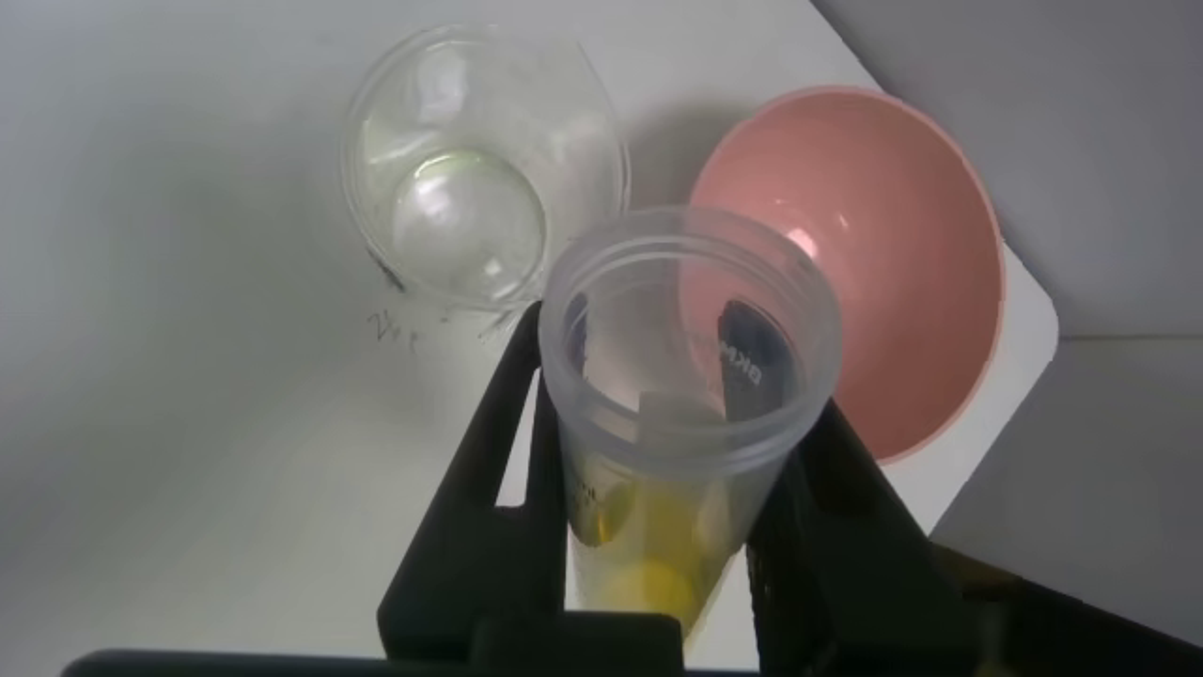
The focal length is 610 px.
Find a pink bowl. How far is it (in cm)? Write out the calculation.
Position in the image: (837, 168)
Opposite edges: (773, 102), (975, 386)
Size in the image = √((975 − 773)² + (386 − 102)²) = 349 px
Physical size ≈ 14.3 cm
Distance = focal length × physical size ÷ size in the image = 610 × 14.3 ÷ 349 = 25.0 cm
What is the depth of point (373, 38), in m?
0.261
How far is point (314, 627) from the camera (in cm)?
25.4
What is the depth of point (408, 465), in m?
0.264
